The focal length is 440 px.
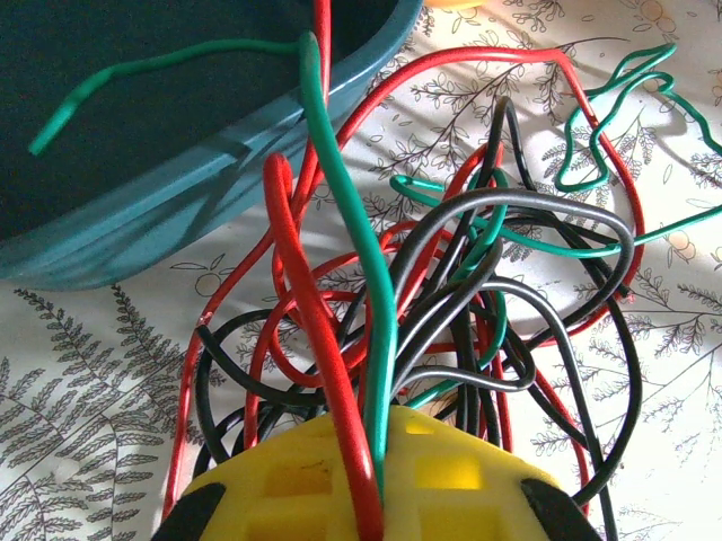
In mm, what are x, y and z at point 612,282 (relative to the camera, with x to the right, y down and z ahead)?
(74, 3, 131)

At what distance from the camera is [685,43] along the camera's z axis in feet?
0.674

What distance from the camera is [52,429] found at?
131mm

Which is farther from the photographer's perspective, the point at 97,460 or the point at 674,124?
the point at 674,124

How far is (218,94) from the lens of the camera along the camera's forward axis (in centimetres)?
16.2

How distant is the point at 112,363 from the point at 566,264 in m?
0.164

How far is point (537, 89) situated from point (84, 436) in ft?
0.694

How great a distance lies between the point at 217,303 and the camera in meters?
0.141

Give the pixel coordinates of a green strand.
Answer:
(351,225)

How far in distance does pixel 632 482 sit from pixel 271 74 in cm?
19.8

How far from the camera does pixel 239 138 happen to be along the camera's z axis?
9.1cm

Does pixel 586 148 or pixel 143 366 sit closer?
pixel 143 366

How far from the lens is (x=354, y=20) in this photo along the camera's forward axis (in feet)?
0.497

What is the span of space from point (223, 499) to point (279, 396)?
0.050 meters

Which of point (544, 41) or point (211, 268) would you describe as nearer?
point (211, 268)

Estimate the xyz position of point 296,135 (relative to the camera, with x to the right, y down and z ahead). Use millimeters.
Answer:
(-16, -32, 105)

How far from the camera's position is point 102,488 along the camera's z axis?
12.9 cm

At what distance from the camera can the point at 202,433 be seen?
137mm

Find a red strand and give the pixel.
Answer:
(299, 293)
